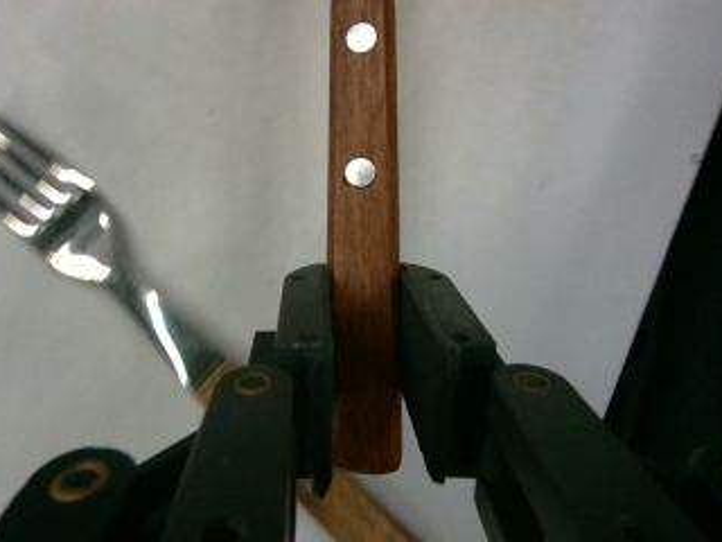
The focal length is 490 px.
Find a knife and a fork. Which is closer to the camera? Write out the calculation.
Knife: at (364, 226), depth ≈ 8.7 cm
Fork: at (57, 213), depth ≈ 14.2 cm
Depths: 8.7 < 14.2
Closer to the camera: knife
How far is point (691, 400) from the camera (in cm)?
18.0
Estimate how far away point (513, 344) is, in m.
0.145
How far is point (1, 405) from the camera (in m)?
0.137
